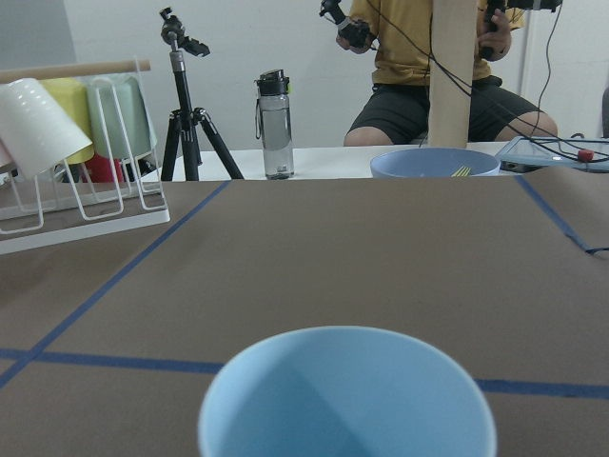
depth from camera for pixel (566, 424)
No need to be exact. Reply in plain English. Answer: Pixel (566, 424) appears at a camera distance of 315 millimeters.
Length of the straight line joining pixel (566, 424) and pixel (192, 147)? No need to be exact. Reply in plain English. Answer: The real-world distance between pixel (566, 424) and pixel (192, 147) is approximately 852 millimeters.
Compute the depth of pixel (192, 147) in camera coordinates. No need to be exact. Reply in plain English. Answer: In camera coordinates, pixel (192, 147) has a depth of 973 millimeters.
